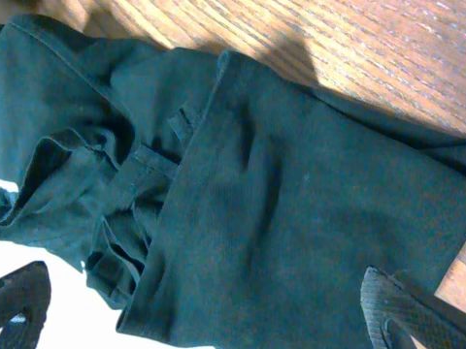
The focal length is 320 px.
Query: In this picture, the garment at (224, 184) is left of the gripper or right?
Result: From what I can see, right.
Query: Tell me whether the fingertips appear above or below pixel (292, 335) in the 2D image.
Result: The fingertips appear above pixel (292, 335) in the 2D image.
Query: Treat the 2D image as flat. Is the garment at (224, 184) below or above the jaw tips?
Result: The garment at (224, 184) appears above the jaw tips in the 2D image.
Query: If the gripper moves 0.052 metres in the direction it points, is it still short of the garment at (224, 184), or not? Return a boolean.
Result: True
